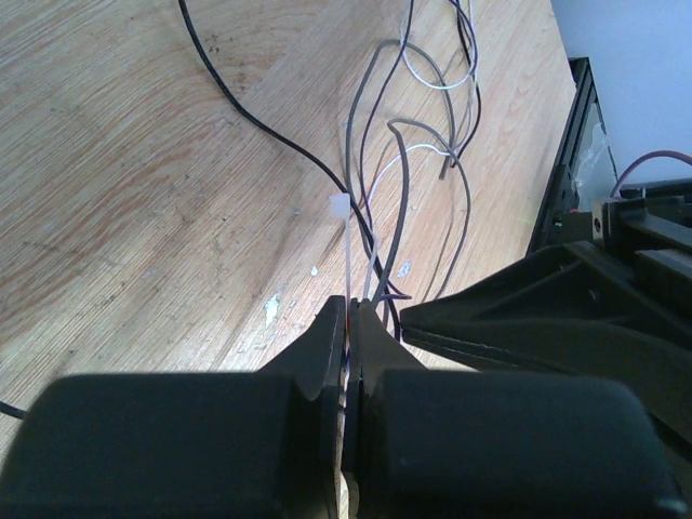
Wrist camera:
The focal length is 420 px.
Question: what depth is the spot at (169, 396) at
Use meters.
Answer: 0.033 m.

Question: Tell me the distance between the camera and the spot at (670, 302). Use meters.
Answer: 0.121 m.

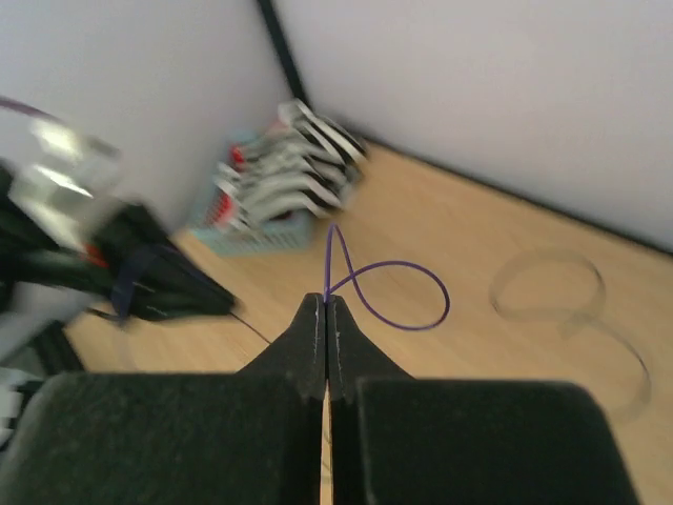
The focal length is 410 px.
Question: what depth is the spot at (262, 184) at
Use meters.
Answer: 0.775 m.

Question: Tell me the distance between the camera and the spot at (169, 211). Use meters.
Answer: 0.893 m.

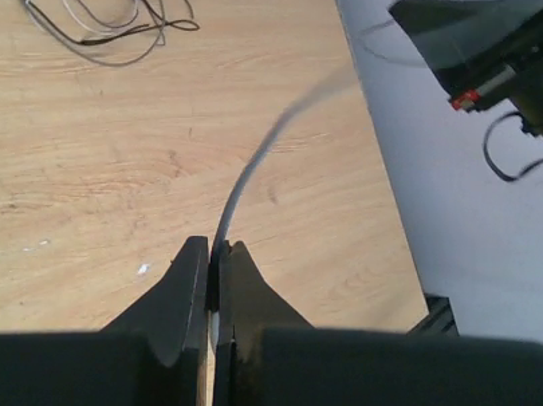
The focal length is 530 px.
Question: what depth is the spot at (460, 174) at
Use meters.
Answer: 0.912 m.

Question: Tell me the distance between the camera and the spot at (341, 115). Use meters.
Answer: 0.838 m.

